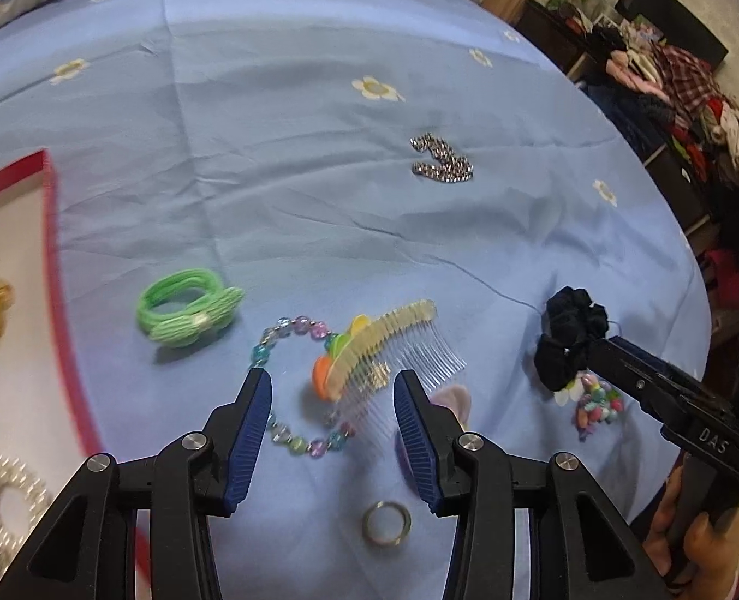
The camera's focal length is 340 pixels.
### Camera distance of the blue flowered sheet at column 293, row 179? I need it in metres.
0.204 metres, roughly.

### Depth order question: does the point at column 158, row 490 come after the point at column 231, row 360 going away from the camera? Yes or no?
no

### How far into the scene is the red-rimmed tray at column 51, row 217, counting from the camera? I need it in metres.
I'd say 0.135 metres.

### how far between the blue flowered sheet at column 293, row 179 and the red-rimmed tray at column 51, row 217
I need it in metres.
~0.167 metres

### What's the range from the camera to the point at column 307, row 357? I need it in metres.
Maybe 0.159 metres.

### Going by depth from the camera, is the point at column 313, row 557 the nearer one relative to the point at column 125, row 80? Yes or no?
yes

